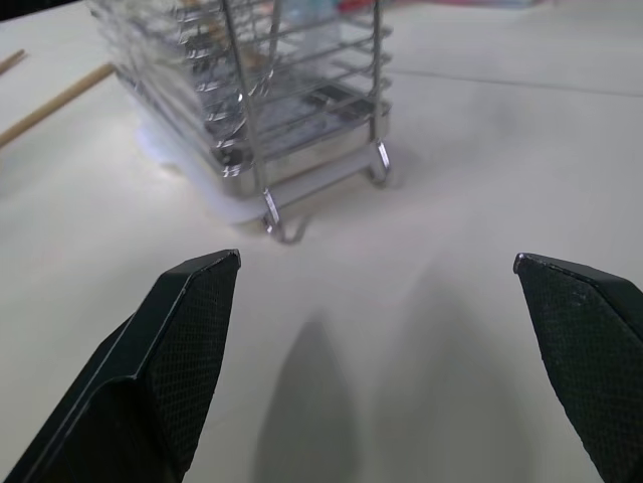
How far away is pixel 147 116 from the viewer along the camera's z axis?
9.22 inches

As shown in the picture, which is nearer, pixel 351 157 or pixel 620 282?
pixel 620 282

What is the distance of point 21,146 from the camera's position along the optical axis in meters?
0.254

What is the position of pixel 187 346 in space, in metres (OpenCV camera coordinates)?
(-0.023, 0.018, 0.069)

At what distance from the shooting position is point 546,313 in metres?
0.088

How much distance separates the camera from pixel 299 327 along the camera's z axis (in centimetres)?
12.5

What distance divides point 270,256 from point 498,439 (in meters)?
0.094

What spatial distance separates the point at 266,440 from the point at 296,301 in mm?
45

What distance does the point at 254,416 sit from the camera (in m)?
0.104

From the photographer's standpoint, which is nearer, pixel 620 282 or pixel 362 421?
pixel 620 282

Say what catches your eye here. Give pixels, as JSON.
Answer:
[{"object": "basket", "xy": [261, 91]}]

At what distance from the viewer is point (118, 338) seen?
6.3cm

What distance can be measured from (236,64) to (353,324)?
97 millimetres

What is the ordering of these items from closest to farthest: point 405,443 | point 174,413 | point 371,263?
1. point 174,413
2. point 405,443
3. point 371,263

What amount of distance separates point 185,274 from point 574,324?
77 millimetres

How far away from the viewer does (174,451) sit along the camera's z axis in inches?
2.49

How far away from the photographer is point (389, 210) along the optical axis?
165 millimetres

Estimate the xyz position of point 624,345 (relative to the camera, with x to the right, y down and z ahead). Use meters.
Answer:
(0.050, 0.017, 0.064)
